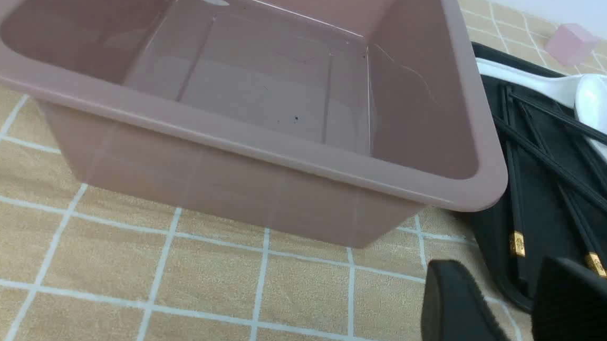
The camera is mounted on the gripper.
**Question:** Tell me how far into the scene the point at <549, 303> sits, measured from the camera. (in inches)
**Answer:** About 4 in.

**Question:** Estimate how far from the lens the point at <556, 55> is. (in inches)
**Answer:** The camera is 21 in from the point at <556, 55>.

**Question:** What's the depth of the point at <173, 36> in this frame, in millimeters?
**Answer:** Estimated at 356 mm.

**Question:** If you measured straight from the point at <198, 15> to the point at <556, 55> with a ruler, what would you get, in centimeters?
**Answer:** 39 cm or so.

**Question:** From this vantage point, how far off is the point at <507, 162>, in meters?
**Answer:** Approximately 0.36 m.

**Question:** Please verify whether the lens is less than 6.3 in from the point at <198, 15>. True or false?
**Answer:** False.

